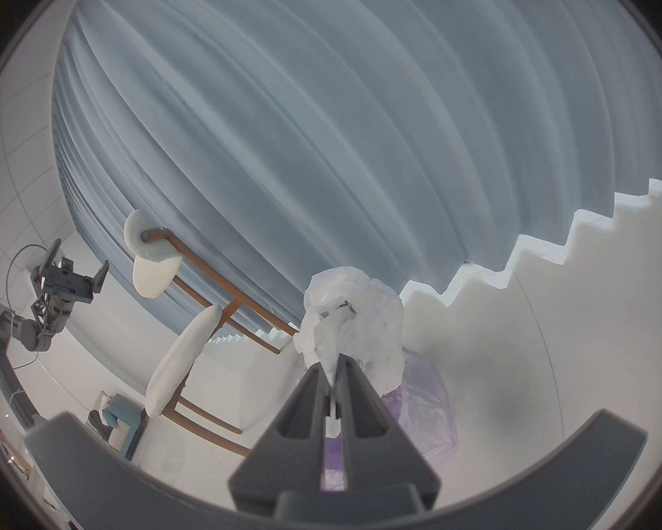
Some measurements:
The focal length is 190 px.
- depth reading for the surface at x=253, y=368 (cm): 97.1
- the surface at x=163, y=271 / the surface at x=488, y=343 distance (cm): 100.7
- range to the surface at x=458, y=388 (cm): 34.1
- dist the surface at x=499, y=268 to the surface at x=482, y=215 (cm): 17.7
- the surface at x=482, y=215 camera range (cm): 35.1
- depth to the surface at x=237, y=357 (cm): 120.0
